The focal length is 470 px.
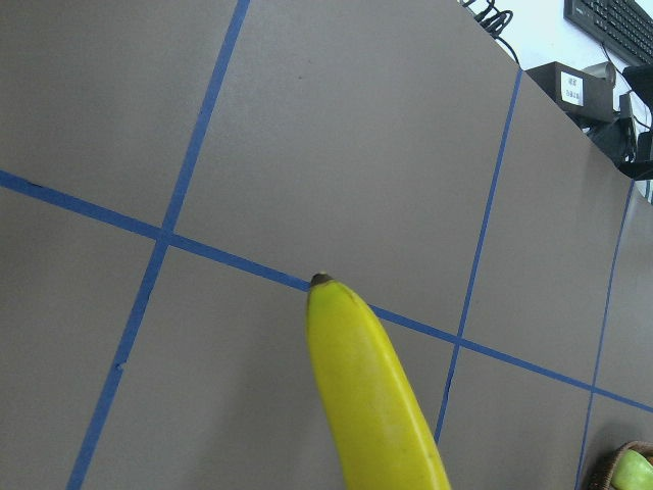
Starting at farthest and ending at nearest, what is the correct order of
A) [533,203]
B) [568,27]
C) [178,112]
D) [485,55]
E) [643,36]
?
[643,36], [568,27], [533,203], [485,55], [178,112]

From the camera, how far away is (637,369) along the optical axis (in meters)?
0.95

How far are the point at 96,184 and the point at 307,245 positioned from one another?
0.634 ft

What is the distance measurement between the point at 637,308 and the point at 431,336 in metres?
0.62

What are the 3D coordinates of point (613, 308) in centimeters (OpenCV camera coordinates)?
(53.2, 11.4, 87.6)

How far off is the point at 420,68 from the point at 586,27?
68.0cm

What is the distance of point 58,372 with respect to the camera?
0.33 metres

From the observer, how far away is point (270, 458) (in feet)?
1.44

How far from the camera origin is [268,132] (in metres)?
0.43

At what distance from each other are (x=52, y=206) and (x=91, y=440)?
6.78 inches

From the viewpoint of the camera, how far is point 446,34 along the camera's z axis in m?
0.58

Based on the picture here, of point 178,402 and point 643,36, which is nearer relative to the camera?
point 178,402

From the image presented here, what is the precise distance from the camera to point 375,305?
51.6cm

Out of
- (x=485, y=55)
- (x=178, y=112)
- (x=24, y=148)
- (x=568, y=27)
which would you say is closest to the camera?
(x=24, y=148)

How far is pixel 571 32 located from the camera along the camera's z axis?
0.97 meters

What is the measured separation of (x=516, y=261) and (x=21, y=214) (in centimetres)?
59.9

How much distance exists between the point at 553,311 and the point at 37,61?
0.73 m

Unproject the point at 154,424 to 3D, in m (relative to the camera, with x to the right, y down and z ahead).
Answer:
(-0.136, 0.140, 0.375)

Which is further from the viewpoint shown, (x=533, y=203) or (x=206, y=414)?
(x=533, y=203)

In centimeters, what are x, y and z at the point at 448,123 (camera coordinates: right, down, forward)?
(15.0, -15.3, 58.3)

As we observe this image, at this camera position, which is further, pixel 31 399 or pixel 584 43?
pixel 584 43

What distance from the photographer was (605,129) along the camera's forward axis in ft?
3.09

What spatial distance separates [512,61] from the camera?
0.66m
